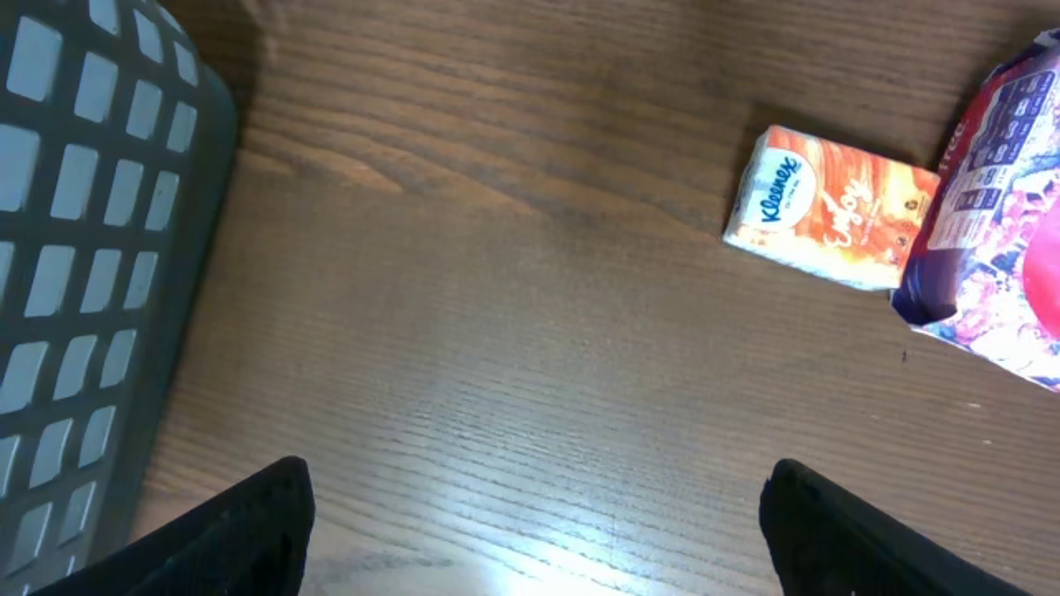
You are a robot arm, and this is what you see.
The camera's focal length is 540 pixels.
Operator: I'm curious how wide the orange pack is.
a) 75 millimetres
b) 299 millimetres
c) 150 millimetres
d) 597 millimetres
Robot: a
